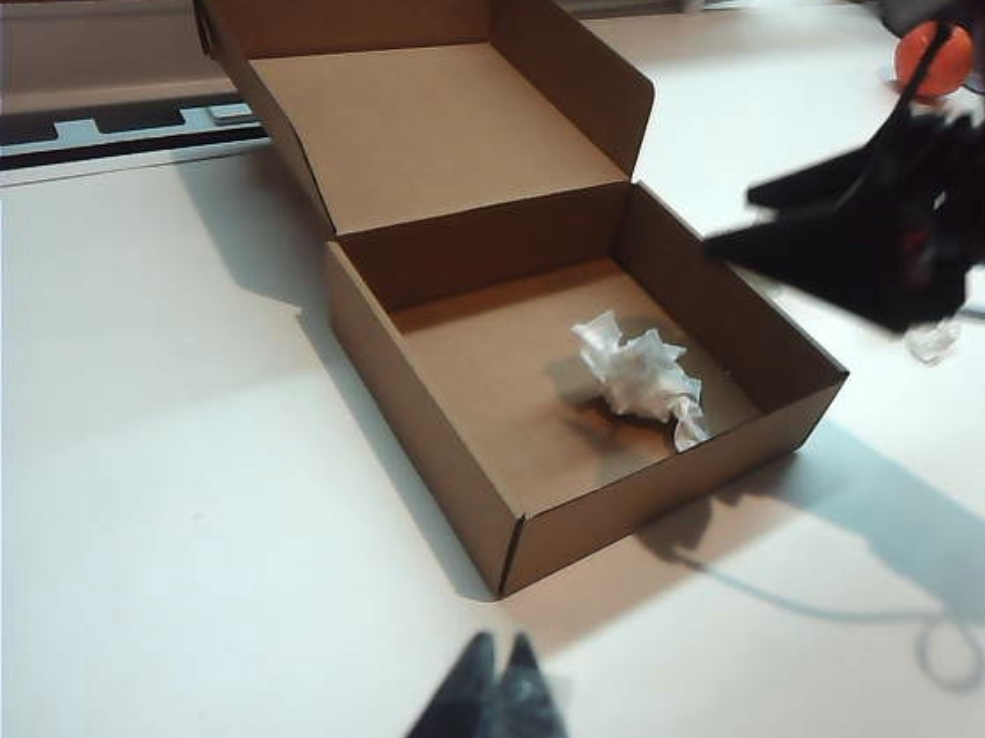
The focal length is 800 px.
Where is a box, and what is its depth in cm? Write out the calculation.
Pixel: (460, 129)
Edges: (330, 303), (647, 112)
Size in pixels = sqrt((647 - 330)^2 + (303 - 112)^2) = 370 px
Real size ≈ 22.2 cm
Depth = focal length * real size / size in pixels = 800 * 22.2 / 370 = 48.0 cm
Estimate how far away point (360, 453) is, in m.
0.387
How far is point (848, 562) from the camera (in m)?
0.405
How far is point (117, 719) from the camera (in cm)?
28.5
